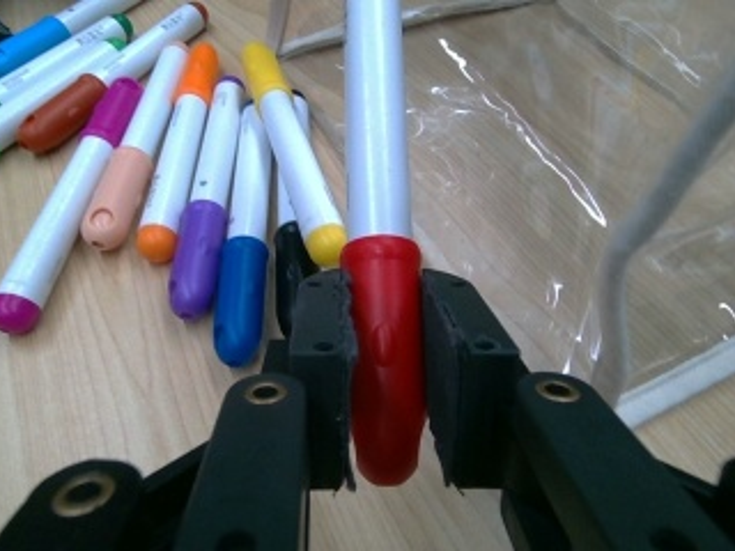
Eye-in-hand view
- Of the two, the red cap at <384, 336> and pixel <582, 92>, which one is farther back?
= pixel <582, 92>
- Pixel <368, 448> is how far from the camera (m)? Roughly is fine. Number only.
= 0.10
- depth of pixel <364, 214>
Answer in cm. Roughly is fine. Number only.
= 12
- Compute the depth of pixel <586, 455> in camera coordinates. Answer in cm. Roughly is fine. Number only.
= 6
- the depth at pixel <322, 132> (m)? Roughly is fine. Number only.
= 0.24
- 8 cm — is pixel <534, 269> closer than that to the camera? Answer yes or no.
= no
